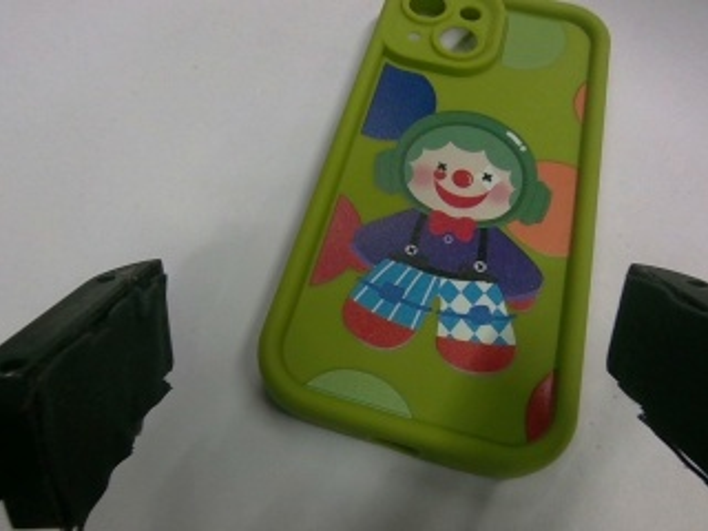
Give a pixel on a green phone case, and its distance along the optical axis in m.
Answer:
(452,222), 0.129 m

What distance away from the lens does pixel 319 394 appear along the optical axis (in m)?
0.111

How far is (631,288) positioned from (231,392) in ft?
0.302

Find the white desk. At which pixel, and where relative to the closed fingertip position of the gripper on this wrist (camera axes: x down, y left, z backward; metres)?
[76, 133], offset (-0.051, 0.098, -0.040)

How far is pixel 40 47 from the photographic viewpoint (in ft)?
0.556

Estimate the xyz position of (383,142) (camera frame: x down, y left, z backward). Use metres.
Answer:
(-0.036, -0.009, -0.140)

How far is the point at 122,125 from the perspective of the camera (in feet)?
0.510

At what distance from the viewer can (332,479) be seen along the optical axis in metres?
0.113

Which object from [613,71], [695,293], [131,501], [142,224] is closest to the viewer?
[695,293]

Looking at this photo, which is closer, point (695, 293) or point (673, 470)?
point (695, 293)

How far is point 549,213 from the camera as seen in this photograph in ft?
0.430

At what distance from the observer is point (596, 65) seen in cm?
15.3

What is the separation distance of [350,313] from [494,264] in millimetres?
39

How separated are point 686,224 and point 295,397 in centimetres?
12.3

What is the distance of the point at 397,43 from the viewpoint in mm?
153

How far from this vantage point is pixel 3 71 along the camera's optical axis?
0.165 metres

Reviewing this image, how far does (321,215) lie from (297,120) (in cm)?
4.4

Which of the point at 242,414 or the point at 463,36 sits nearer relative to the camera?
the point at 242,414

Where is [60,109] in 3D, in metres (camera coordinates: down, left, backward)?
(-0.052, 0.098, -0.158)
